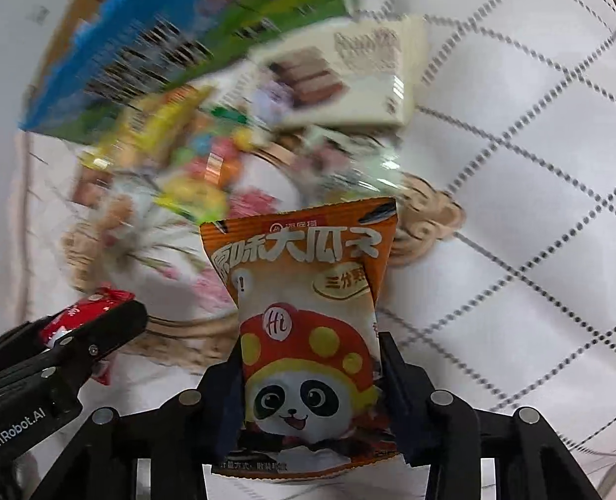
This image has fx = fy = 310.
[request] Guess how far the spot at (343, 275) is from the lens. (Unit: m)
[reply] ~0.107 meters
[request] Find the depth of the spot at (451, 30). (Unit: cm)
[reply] ~13.7 centimeters
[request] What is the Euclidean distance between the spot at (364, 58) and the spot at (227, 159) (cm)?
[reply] ~13.1 centimeters
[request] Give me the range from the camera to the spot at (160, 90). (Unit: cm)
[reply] ~24.3 centimeters
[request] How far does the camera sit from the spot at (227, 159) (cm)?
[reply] ~23.4 centimeters
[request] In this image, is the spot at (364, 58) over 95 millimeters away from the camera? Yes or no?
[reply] Yes
